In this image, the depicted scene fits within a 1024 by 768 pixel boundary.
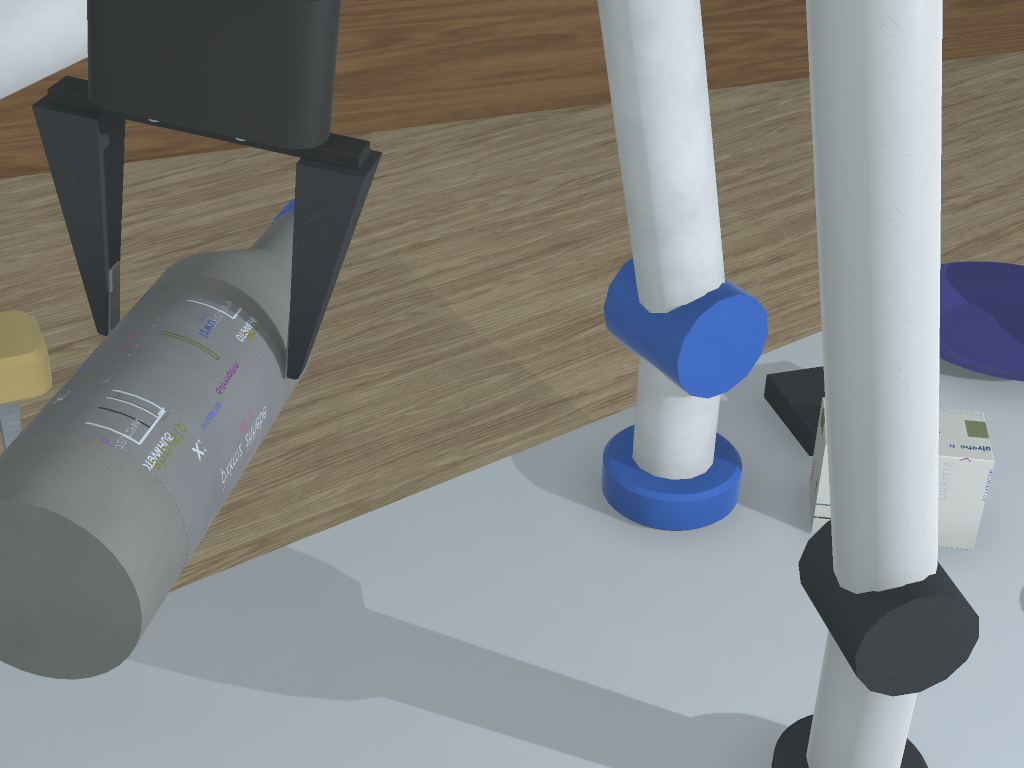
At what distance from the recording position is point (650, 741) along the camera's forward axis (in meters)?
0.896

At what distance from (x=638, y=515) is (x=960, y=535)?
0.241 metres

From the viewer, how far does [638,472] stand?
42.51 inches

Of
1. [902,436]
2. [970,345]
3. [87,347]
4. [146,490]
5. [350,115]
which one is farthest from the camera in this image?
[350,115]

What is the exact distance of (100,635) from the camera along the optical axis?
0.475m

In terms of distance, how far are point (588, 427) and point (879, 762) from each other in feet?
1.494

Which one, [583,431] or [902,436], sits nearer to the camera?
[902,436]

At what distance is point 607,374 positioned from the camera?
2.549 metres

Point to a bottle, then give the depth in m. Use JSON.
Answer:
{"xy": [140, 457], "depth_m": 0.487}

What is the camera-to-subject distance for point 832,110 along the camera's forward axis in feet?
1.919

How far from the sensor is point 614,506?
109.0 cm

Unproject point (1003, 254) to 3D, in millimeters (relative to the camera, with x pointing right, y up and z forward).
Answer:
(1036, 273, 2964)

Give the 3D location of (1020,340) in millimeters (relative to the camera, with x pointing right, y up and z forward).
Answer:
(475, 41, 1314)

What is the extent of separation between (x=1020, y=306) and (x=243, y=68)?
1.046 meters

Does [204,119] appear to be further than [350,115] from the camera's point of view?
No

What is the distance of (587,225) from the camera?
10.034 ft

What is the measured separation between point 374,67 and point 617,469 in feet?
8.181

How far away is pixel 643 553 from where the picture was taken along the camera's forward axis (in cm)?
105.3
